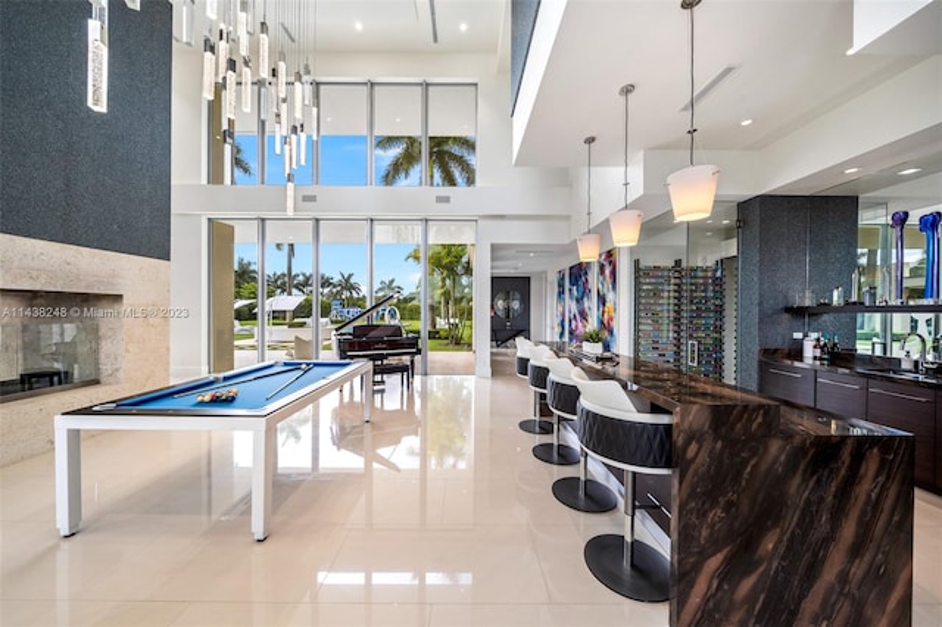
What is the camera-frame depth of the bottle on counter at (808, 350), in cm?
424.2
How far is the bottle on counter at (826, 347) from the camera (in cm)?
417.2
